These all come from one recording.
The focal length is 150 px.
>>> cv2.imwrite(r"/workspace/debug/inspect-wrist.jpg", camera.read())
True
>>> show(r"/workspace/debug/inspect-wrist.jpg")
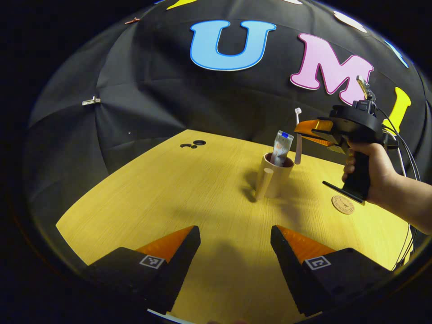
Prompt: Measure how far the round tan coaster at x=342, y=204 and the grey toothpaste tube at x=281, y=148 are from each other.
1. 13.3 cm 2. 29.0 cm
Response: 2.

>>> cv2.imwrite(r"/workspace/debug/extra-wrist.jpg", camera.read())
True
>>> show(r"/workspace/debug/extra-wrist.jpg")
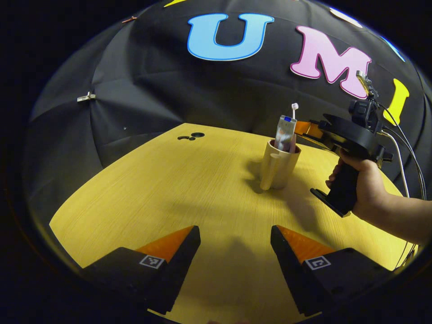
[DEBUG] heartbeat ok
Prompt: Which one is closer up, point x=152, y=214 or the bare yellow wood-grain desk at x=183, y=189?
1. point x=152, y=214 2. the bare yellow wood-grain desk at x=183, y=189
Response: 1.

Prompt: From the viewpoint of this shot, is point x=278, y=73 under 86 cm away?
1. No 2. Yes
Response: 2.

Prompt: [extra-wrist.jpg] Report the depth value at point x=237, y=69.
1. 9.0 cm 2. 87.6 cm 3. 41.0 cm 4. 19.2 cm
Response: 3.

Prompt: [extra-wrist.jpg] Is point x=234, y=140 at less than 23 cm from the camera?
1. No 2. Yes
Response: 1.

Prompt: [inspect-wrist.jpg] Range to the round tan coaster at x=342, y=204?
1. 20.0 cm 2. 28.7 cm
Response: 2.

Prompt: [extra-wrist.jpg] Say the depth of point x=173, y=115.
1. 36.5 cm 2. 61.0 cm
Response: 2.

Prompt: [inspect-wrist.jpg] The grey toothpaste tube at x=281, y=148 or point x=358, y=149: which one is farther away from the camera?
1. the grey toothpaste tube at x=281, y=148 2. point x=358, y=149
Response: 1.

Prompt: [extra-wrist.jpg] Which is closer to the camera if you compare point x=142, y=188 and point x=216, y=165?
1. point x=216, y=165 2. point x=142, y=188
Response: 2.

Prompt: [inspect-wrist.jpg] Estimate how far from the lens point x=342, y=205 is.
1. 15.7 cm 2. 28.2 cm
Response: 2.

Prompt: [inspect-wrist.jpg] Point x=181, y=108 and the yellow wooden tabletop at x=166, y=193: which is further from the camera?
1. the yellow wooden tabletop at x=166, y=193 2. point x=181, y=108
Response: 2.

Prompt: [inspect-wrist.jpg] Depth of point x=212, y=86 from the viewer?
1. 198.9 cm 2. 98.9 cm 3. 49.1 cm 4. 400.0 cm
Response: 3.

